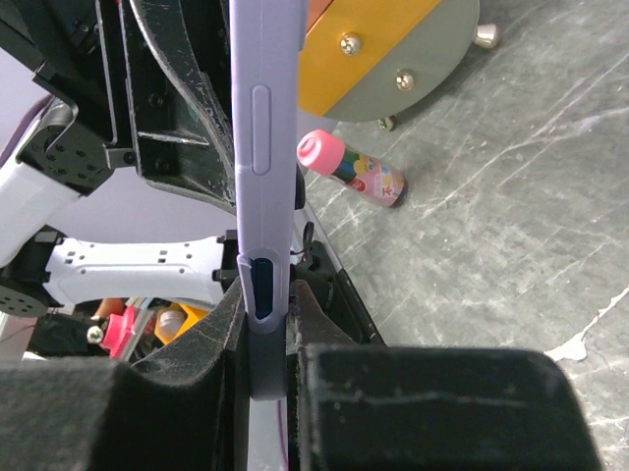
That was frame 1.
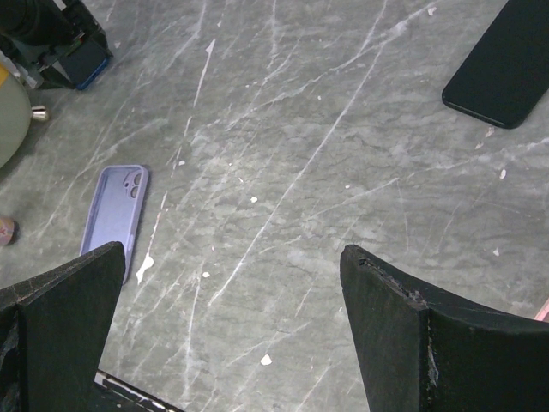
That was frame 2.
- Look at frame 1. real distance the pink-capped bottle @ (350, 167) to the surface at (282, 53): 39.0 cm
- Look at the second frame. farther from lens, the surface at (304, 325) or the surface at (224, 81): the surface at (224, 81)
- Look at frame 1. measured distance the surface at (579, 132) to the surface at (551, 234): 8.6 cm
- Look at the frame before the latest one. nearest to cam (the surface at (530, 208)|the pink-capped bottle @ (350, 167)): the surface at (530, 208)
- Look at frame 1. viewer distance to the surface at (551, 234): 33.6 cm
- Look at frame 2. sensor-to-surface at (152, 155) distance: 46.8 cm
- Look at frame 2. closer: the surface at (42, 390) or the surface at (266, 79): the surface at (42, 390)
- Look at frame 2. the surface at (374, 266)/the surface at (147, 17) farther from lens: the surface at (147, 17)
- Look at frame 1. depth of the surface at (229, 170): 16.3 cm
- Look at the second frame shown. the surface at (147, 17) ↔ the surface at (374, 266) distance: 57.6 cm
